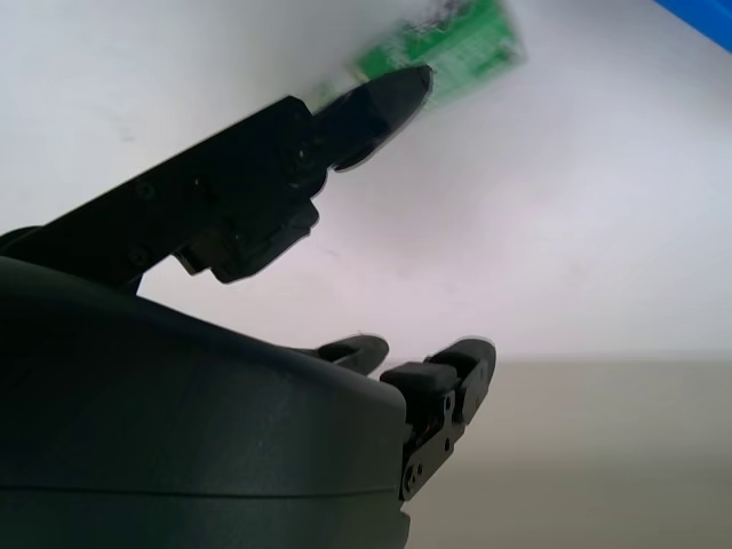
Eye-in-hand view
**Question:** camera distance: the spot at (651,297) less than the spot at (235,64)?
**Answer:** nope

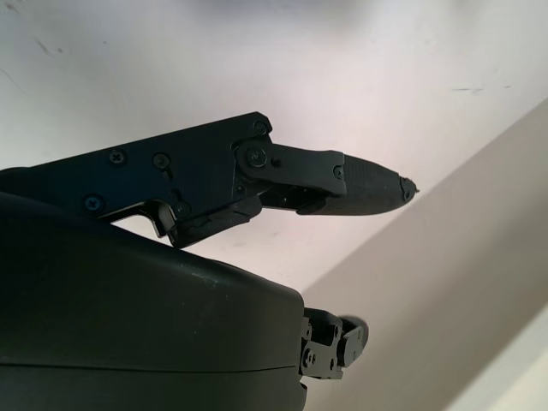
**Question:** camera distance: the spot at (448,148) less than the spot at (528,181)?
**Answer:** yep

